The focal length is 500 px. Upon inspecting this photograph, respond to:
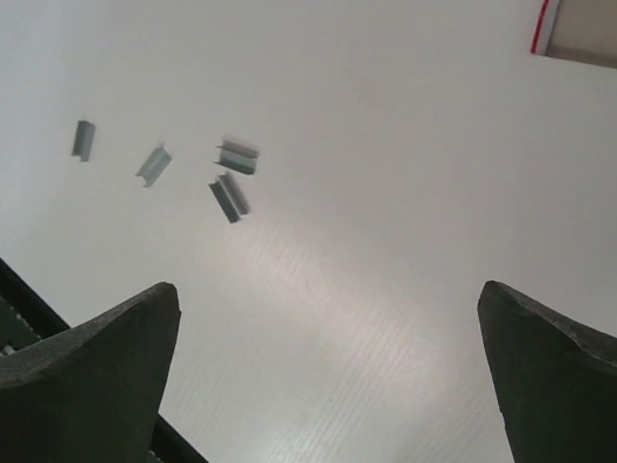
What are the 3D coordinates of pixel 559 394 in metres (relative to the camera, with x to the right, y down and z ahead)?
(0.049, 0.032, 0.095)

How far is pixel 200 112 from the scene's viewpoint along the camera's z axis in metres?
0.387

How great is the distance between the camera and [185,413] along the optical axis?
0.449 meters

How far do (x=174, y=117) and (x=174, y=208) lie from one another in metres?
0.073

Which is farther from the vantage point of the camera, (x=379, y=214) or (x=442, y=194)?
(x=379, y=214)

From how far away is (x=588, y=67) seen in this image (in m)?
0.254

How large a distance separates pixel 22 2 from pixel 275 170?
0.309 meters

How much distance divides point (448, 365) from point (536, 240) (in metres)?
0.099

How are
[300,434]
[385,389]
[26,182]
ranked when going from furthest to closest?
[26,182], [300,434], [385,389]

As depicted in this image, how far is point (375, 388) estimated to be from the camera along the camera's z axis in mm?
348

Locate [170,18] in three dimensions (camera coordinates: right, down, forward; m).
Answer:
(-0.105, -0.162, 0.387)

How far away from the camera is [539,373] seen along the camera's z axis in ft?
0.342

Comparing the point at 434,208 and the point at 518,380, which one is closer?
the point at 518,380

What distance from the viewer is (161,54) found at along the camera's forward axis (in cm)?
39.8

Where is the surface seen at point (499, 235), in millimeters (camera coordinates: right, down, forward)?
(113, 2, 290)

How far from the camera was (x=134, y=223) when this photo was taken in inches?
17.39

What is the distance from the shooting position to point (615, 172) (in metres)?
0.255

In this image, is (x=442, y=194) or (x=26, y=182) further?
(x=26, y=182)

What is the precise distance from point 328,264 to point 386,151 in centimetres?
8.8

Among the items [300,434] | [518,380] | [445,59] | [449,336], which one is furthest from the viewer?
[300,434]

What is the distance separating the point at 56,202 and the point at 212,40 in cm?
23.7

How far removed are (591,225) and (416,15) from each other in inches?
6.15

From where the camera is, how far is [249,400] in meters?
0.409
